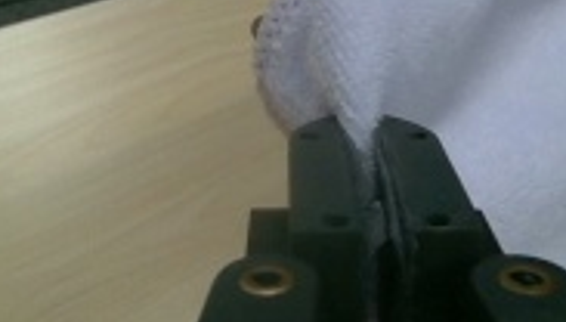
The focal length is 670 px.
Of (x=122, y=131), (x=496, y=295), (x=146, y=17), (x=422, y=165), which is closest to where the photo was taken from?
(x=496, y=295)

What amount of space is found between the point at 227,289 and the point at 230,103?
1.031 feet

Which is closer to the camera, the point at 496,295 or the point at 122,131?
the point at 496,295

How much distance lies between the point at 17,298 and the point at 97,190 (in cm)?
6.5

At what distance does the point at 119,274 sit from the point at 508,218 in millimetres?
196

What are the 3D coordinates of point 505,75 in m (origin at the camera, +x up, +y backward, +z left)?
(0.021, -0.160, -0.054)

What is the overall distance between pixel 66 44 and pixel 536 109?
1.009ft

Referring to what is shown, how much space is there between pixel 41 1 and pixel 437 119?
1495 mm

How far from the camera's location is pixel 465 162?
141 mm

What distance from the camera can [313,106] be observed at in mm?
127

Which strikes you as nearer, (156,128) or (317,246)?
(317,246)

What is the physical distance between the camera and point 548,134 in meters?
0.158

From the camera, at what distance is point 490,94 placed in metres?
0.155

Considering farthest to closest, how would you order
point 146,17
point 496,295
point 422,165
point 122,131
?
point 146,17, point 122,131, point 422,165, point 496,295

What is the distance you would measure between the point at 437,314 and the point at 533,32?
0.367 feet

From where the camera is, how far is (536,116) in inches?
6.25

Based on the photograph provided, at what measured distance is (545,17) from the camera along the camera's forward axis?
0.171 metres

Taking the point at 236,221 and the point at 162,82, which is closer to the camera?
the point at 236,221

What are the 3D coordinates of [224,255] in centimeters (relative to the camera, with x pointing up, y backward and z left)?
(-4.2, -30.8, 2.6)

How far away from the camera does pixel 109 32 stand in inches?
16.12

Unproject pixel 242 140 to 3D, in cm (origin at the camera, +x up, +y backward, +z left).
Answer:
(1.1, -36.1, 2.1)

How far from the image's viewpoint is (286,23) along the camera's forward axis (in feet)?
0.430

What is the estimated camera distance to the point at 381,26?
12.8 cm
